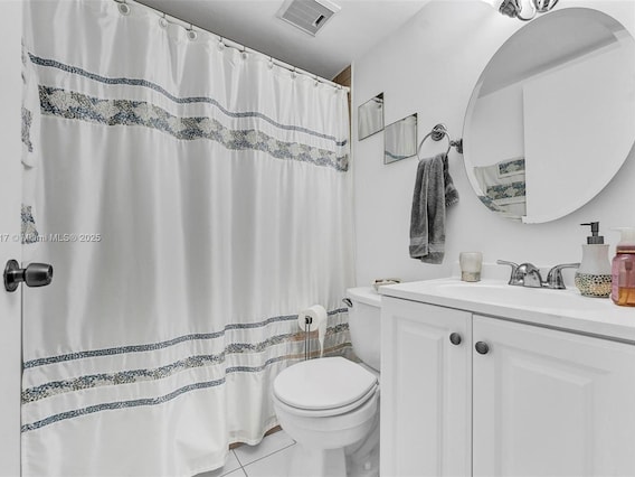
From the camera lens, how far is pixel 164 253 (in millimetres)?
1281

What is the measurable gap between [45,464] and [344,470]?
1082mm

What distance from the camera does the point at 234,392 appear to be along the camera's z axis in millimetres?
1458

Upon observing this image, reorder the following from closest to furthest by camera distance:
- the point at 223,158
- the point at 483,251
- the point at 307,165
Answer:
the point at 483,251
the point at 223,158
the point at 307,165

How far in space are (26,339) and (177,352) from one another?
50cm

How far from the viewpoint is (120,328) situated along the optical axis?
3.86ft

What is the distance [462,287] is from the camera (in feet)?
3.47

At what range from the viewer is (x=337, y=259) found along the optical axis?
185cm

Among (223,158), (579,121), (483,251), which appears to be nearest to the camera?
(579,121)

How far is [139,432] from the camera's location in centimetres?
118

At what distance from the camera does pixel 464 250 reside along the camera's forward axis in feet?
4.20

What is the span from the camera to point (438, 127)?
1.37m

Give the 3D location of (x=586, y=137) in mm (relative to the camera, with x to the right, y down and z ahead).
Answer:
(864, -325, 955)

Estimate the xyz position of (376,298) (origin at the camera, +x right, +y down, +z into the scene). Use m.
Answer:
(0.26, 0.27, 1.33)

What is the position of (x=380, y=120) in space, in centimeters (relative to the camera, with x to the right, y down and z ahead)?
(36, -68, 171)

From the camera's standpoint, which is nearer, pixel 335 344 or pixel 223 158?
pixel 223 158

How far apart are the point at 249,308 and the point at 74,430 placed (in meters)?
0.78

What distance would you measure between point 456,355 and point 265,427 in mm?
1177

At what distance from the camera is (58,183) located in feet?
3.59

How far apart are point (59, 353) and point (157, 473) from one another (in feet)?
2.01

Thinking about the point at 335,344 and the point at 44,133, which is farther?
the point at 335,344

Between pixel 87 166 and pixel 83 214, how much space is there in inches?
7.4

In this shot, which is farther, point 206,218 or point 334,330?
point 334,330
